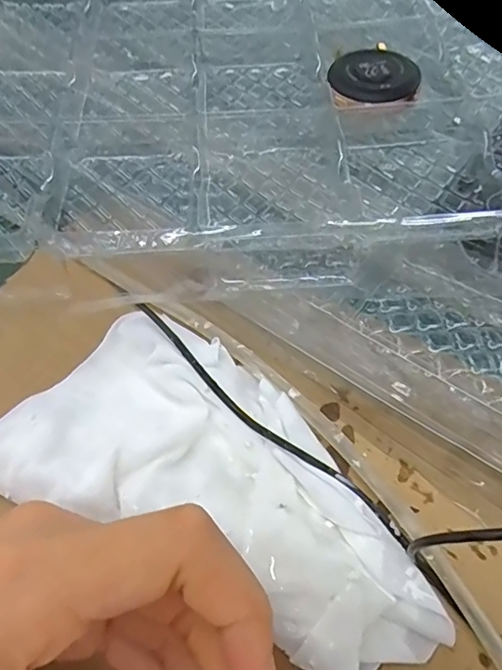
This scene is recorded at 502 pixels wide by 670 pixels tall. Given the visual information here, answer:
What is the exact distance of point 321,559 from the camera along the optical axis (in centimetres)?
16.3

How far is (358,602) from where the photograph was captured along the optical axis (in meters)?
0.15

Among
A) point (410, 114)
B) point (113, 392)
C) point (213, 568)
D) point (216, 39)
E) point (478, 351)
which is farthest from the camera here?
point (216, 39)

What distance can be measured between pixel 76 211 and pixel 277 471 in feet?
0.42

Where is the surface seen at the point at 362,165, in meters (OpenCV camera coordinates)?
(0.047, -0.072, 0.220)

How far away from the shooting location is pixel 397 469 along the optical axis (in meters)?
0.20

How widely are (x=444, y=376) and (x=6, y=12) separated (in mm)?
311

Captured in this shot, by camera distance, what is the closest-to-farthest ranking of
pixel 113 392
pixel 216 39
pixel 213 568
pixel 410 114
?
pixel 213 568 → pixel 113 392 → pixel 410 114 → pixel 216 39

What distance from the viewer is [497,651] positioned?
0.16 m

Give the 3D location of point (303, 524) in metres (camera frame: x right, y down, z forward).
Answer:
(0.017, 0.062, 0.169)

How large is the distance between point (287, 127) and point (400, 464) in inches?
6.14

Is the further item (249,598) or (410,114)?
(410,114)

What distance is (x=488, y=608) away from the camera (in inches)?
6.73

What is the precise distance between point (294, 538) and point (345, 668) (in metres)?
0.04

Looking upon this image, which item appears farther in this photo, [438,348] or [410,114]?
[410,114]

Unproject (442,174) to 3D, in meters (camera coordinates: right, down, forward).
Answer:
(0.081, -0.068, 0.219)

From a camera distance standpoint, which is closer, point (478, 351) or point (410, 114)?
point (478, 351)

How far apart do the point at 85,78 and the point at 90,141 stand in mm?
47

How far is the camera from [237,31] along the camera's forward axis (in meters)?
0.29

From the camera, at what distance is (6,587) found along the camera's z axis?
0.11m

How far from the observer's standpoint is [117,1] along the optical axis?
303 millimetres

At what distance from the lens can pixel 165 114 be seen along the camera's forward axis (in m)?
0.24

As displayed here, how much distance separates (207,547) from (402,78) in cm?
22.4
